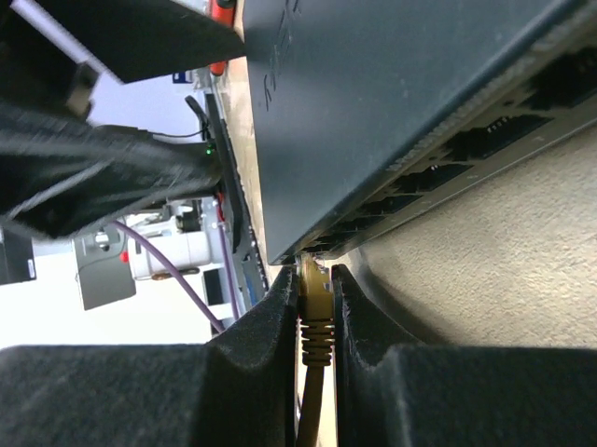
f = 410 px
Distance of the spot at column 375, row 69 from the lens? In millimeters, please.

64 mm

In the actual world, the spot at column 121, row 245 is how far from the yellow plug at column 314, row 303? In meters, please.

1.345 m

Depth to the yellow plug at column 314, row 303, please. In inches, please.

4.8 in

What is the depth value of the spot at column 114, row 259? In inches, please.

53.0 in

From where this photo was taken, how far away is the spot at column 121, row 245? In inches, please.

52.6 in

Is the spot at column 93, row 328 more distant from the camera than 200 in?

no

